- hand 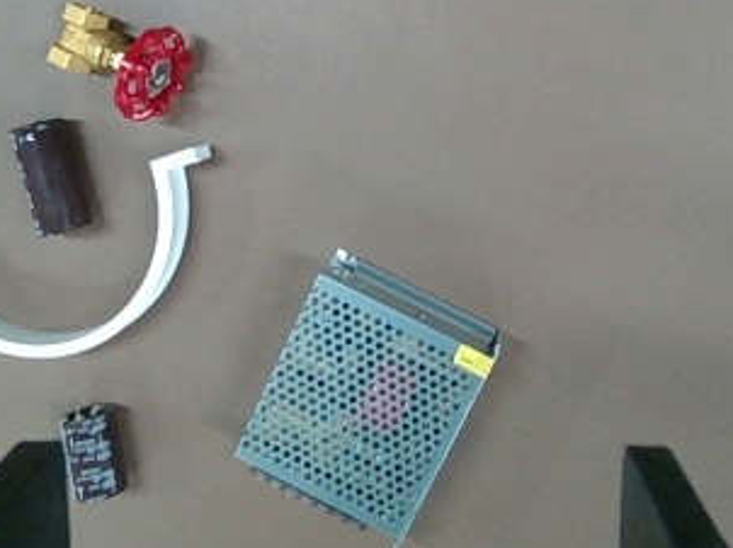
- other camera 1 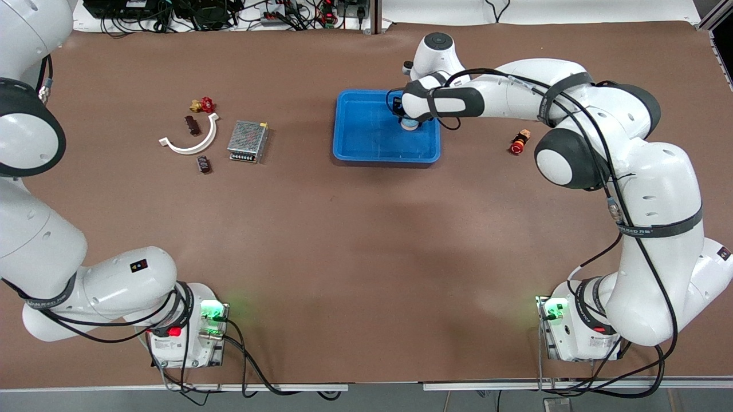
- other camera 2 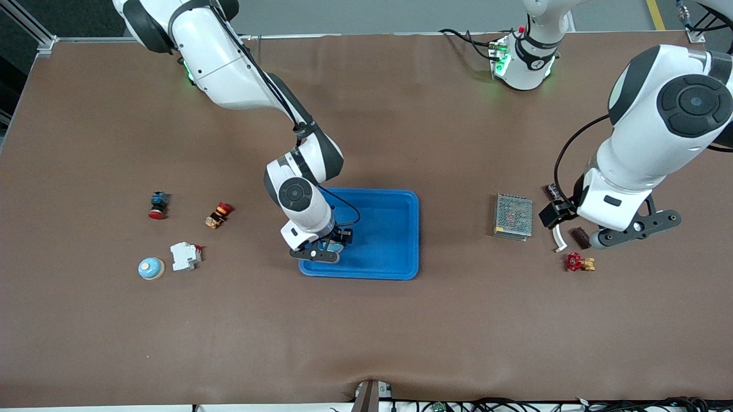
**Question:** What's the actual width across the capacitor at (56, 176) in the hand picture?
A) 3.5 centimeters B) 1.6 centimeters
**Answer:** A

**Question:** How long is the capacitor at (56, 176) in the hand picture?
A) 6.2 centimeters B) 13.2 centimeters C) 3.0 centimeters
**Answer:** A

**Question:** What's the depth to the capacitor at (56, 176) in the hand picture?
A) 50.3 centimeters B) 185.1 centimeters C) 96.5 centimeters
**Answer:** A

